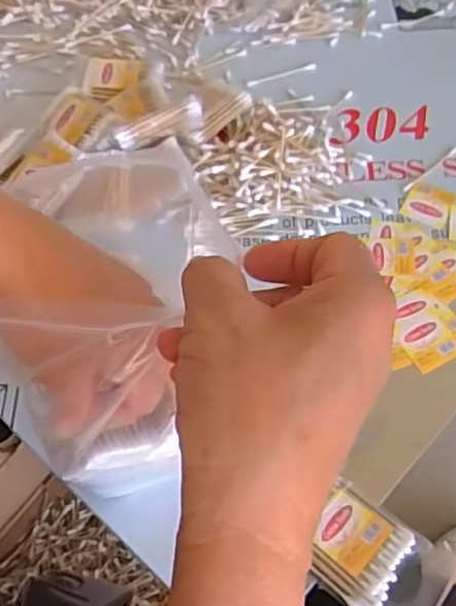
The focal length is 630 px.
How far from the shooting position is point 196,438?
0.173 meters

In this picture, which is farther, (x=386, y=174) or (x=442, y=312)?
(x=386, y=174)

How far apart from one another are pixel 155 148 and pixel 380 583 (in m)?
0.374

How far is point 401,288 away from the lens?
1.631 feet

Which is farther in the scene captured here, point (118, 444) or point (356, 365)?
point (118, 444)

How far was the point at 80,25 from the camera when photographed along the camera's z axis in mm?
684

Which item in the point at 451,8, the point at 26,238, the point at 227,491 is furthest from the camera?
the point at 451,8

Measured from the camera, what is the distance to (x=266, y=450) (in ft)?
0.550

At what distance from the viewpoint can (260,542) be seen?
16.1cm

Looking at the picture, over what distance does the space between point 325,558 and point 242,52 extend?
50.0cm

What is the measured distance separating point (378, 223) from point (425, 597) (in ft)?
0.985

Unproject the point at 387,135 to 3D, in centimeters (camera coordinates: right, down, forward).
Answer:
(14.8, -15.4, 58.9)

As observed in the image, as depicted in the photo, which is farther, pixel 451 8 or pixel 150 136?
pixel 451 8

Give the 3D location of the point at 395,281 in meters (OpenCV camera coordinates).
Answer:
(0.135, -0.017, 0.500)

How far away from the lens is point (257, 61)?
65.2 cm

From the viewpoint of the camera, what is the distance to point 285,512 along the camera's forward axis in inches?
6.53

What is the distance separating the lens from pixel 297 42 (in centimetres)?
66.2

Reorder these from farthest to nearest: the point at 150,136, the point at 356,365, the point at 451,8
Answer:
the point at 451,8 > the point at 150,136 > the point at 356,365

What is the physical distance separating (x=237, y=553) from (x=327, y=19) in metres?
0.632

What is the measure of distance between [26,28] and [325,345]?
0.626 metres

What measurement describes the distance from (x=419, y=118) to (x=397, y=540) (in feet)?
1.302

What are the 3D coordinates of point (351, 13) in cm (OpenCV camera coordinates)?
(12.9, -30.0, 67.7)

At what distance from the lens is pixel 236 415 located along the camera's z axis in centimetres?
17.1
